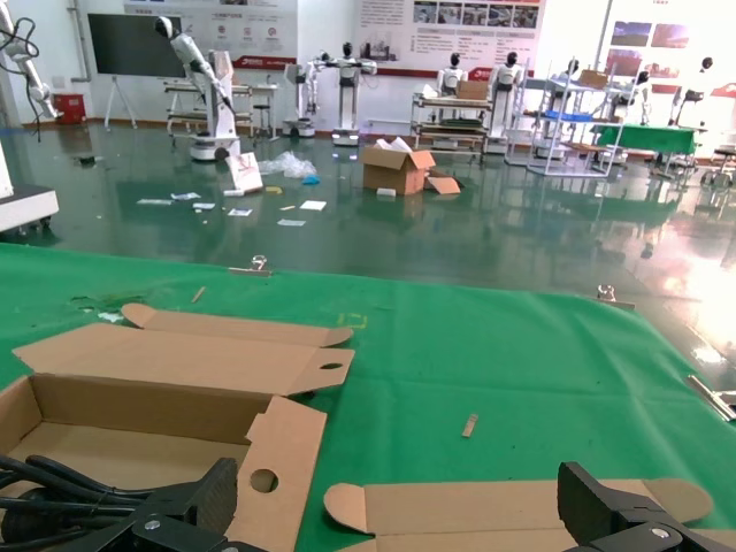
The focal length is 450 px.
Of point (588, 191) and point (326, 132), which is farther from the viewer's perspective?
point (326, 132)

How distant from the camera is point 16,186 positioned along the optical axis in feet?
8.714

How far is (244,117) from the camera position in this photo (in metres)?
5.470

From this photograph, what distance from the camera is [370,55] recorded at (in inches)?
213.85

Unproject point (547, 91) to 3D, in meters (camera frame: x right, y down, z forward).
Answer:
(1.967, -2.080, 4.958)

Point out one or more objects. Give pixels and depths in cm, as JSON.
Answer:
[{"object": "holed box", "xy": [174, 415], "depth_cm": 40.5}]

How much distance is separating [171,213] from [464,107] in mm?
3457

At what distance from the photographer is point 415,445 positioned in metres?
0.424

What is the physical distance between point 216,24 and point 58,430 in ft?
19.849

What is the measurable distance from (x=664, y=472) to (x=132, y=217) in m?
3.441

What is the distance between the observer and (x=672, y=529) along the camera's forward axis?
108mm

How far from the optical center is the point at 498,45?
526.4 centimetres

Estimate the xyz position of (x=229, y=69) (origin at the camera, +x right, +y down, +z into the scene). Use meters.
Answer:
(-1.393, -2.069, 4.419)

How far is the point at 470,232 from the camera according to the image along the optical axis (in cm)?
327.9

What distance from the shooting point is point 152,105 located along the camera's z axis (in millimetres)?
5755

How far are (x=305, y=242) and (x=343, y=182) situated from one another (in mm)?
1513

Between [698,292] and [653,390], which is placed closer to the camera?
[653,390]
